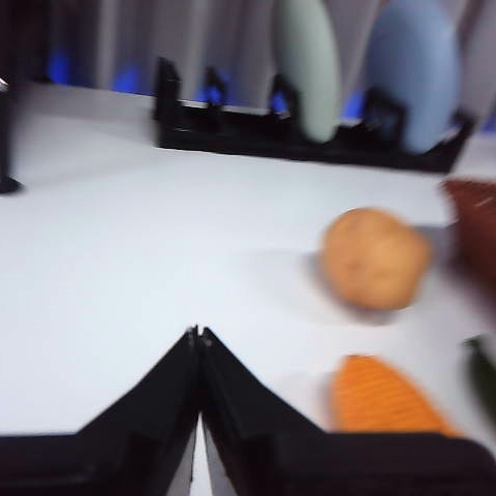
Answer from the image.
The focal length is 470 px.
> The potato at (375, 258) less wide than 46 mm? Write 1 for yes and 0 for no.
0
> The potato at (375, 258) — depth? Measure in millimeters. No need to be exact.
306 mm.
